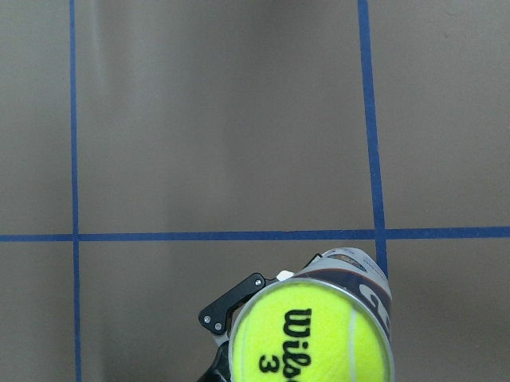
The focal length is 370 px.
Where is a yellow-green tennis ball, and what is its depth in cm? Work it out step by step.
Position in the image: (301, 330)
Opposite edges: (233, 330), (379, 330)
Size in pixels = 379 − 233 = 146 px
True size ≈ 5.0 cm
Depth = focal length × true size ÷ size in pixels = 370 × 5.0 ÷ 146 = 12.7 cm
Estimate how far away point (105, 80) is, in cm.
49.9
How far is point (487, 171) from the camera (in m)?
0.335
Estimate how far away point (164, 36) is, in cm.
46.7
